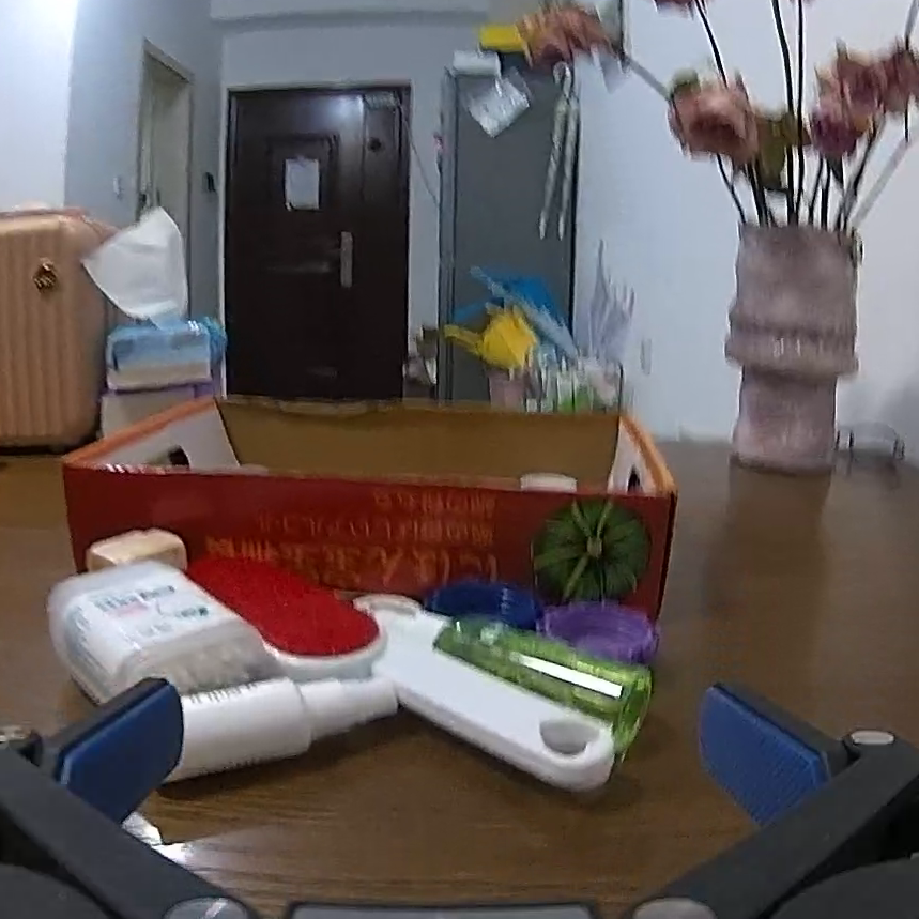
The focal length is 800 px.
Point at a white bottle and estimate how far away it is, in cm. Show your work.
Position in the image: (272, 719)
Edge pixels: (270, 680), (286, 757)
Apparent size = sqrt((286 - 270)**2 + (757 - 680)**2) = 79 px
True size ~ 2.8 cm
Distance from the camera = focal length * true size / apparent size = 800 * 2.8 / 79 = 28.4 cm
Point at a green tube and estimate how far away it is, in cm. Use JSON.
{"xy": [611, 690], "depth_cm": 27.5}
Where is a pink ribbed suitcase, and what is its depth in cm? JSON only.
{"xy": [4, 285], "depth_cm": 67.4}
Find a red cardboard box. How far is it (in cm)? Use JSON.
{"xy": [362, 496], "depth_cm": 38.8}
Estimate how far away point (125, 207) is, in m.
3.23
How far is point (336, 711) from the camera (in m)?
0.28
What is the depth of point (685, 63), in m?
1.57
